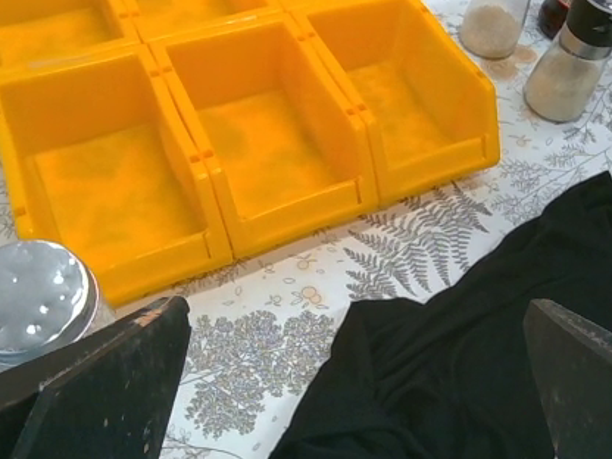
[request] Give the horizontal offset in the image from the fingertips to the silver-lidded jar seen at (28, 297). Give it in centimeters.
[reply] 14.7 to the left
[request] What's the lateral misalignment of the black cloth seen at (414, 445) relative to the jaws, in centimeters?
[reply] 3.3 to the right
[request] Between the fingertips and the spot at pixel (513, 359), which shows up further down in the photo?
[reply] the spot at pixel (513, 359)
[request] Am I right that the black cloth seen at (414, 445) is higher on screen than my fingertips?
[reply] no
